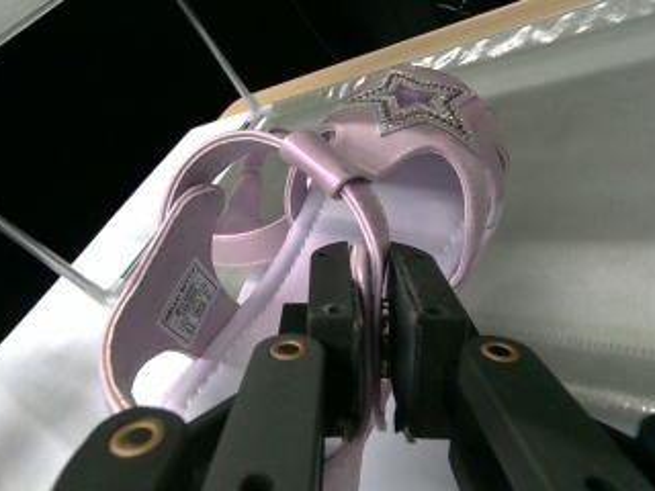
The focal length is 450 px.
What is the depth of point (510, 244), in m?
0.201
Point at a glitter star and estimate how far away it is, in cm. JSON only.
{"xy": [412, 101], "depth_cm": 13.2}
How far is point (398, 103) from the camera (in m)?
0.131
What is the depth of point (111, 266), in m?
0.429
